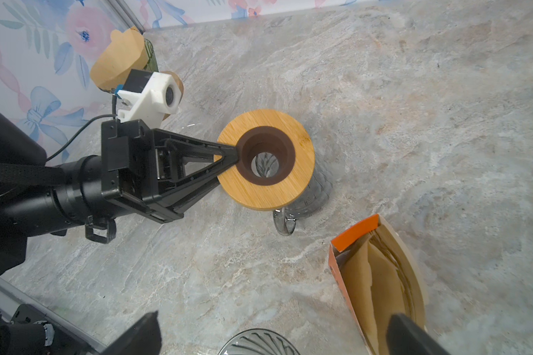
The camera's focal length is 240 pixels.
Q: How far do I shift left or right to line up with the brown insert (mm)? Roughly is fine. Digits only. Positive means left.
A: 10
Q: My camera shows the brown insert; should I move up or down in this frame to point straight at it?
A: up
Q: Checking: how far is the brown insert from my camera right now (mm)? Roughly is fine. Digits only.
A: 258
